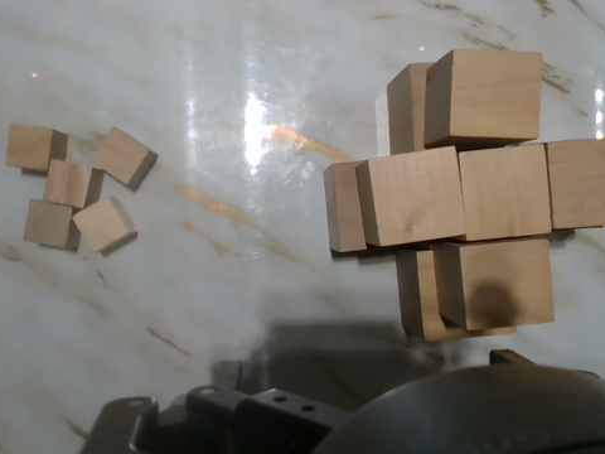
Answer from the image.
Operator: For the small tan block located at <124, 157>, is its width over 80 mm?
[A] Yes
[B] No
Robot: [B]
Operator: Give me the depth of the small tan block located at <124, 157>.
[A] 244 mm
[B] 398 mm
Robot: [B]
